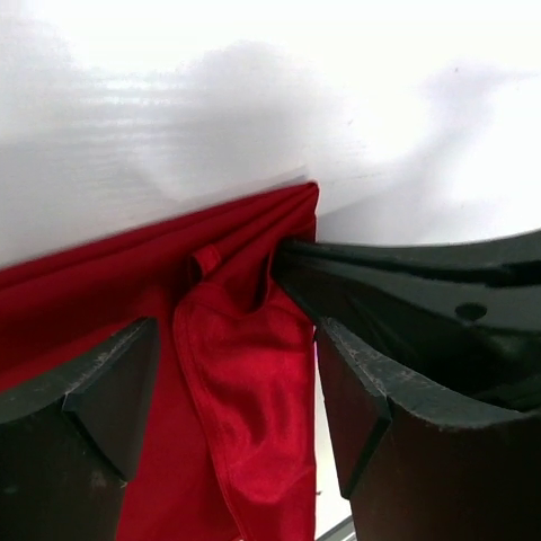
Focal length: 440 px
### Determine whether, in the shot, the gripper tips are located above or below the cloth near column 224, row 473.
Above.

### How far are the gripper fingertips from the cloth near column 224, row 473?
11.0 cm.

